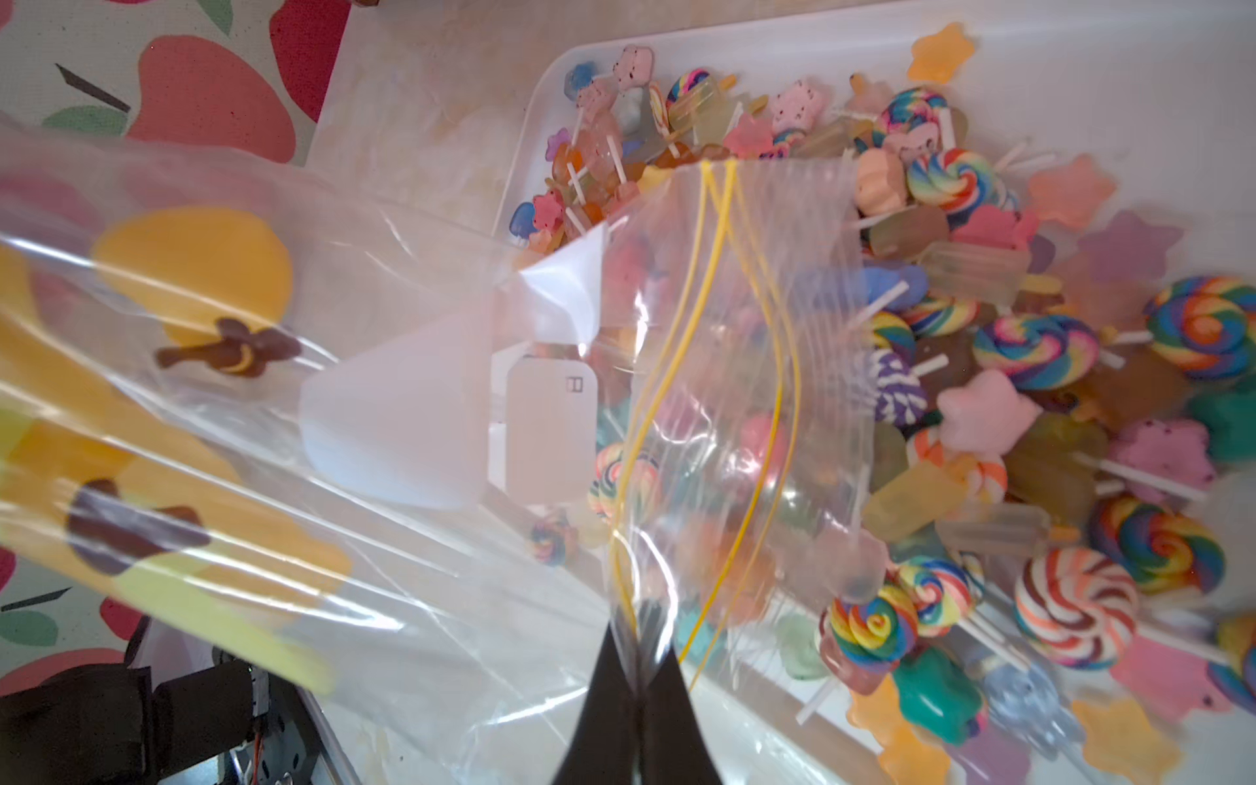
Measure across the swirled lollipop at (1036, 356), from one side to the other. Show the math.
True size ~ 2.1 cm
Edges: (1036, 314), (1036, 389)
Size in pixels = 389 - 314 = 75 px
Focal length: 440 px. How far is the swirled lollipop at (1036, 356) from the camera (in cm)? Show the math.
Distance = focal length * true size / size in pixels = 440 * 2.1 / 75 = 12.3 cm
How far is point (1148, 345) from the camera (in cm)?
12.9
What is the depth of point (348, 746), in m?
0.318
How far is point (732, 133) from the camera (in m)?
0.203
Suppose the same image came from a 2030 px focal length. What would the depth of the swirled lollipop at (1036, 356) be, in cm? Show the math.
Distance = focal length * true size / size in pixels = 2030 * 2.1 / 75 = 56.8 cm
